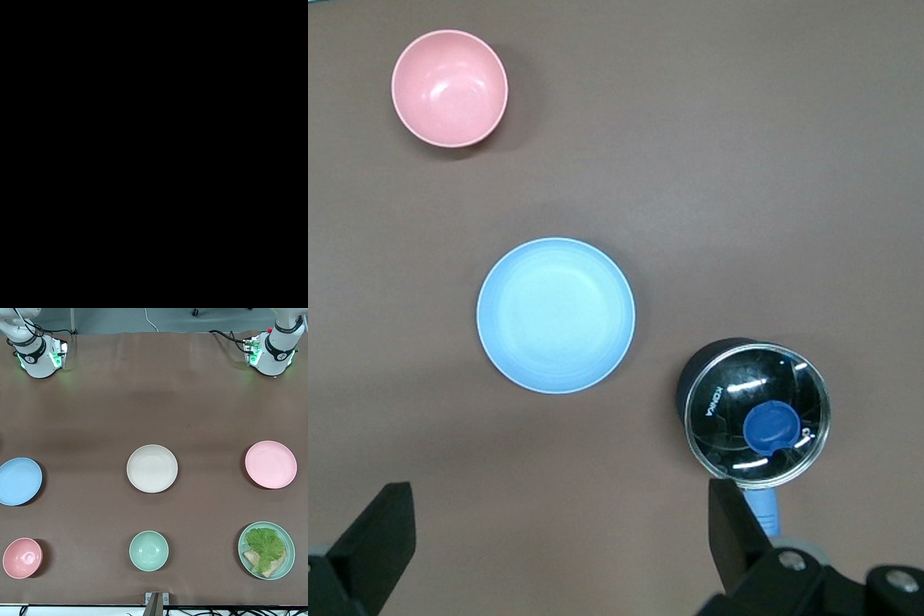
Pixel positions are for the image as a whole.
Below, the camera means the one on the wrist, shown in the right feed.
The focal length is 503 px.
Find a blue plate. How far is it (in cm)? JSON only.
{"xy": [556, 314], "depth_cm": 65.5}
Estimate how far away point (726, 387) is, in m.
0.571
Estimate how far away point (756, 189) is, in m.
0.649
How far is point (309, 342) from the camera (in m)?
0.658
